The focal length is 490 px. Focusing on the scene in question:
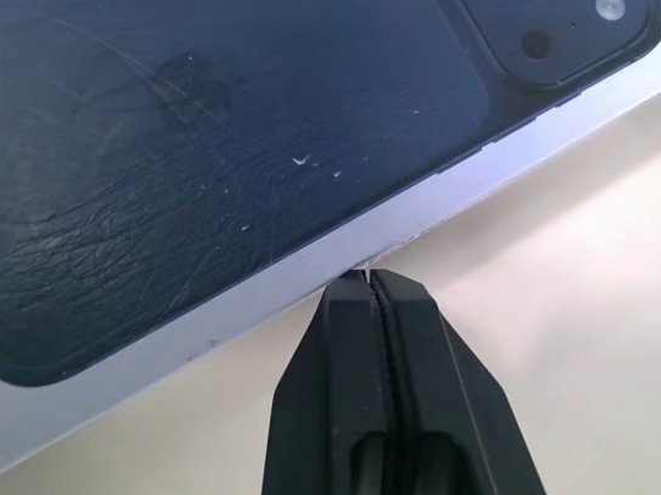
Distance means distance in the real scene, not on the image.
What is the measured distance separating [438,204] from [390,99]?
23 mm

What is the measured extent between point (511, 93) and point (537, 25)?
1.6cm

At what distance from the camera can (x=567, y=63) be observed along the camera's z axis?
0.100m

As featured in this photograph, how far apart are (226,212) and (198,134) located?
0.017 m

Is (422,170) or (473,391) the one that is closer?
(473,391)

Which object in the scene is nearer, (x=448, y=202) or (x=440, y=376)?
(x=440, y=376)

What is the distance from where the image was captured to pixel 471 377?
0.225ft

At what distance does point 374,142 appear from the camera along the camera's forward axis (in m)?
0.096

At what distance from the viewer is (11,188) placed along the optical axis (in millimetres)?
93

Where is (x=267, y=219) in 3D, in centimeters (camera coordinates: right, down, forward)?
(-1.2, -0.5, 9.4)

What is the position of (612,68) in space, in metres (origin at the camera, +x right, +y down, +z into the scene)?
(0.059, -0.037, 0.101)

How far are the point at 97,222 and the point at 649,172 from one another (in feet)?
0.443

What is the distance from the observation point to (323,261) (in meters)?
0.095

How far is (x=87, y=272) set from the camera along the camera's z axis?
9.1cm

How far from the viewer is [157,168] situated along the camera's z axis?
0.308 ft

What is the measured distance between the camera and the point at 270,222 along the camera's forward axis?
94 millimetres

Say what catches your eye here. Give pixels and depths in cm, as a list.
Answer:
- phone (247, 120): 9.6 cm
